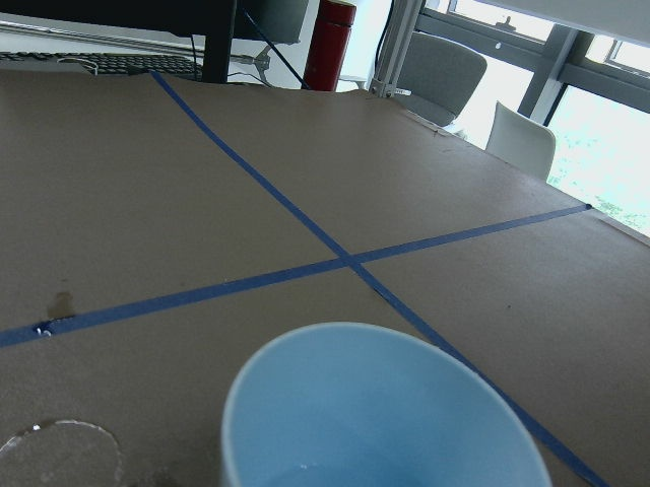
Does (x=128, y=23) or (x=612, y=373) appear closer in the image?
(x=612, y=373)

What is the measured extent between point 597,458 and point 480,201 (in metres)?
0.307

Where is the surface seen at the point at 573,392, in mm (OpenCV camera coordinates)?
(145, 88, 273)

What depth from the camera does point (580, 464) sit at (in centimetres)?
22.7

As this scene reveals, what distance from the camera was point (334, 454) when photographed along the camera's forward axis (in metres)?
0.179

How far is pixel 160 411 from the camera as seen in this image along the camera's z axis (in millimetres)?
197

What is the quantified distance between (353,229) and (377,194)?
0.276ft

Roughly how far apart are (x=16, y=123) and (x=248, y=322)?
11.46 inches

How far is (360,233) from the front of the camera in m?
0.372

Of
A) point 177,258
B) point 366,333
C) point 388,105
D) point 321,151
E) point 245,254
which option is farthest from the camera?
point 388,105

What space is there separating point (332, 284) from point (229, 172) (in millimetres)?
162

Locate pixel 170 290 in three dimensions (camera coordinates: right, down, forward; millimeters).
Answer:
(-86, 27, 261)

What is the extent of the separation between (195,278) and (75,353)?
80mm

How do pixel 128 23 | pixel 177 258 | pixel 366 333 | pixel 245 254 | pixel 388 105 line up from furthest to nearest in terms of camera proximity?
pixel 388 105 > pixel 128 23 > pixel 245 254 > pixel 177 258 > pixel 366 333

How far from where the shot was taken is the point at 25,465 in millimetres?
165

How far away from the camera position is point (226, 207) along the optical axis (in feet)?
1.168

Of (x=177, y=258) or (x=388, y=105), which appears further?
(x=388, y=105)

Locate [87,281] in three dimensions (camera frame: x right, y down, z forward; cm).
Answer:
(-12.7, 2.1, 25.1)

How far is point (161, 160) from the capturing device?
0.396m

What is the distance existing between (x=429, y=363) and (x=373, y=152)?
1.345 feet

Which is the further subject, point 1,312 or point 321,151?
point 321,151

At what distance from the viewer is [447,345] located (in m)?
0.280

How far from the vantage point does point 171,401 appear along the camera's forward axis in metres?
0.202
